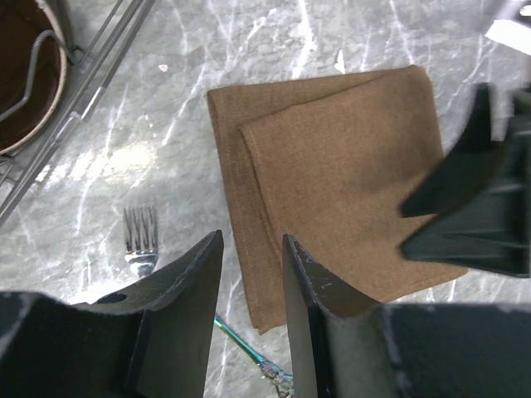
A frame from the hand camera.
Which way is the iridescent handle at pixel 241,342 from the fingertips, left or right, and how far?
1.7 cm left
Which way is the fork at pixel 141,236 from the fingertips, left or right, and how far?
10.3 cm left
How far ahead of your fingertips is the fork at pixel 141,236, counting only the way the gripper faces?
Approximately 7.4 cm
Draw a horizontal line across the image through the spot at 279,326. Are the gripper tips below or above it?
Above
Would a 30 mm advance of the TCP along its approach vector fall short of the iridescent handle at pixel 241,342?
No
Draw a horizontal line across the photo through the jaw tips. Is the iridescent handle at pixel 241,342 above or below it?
Below
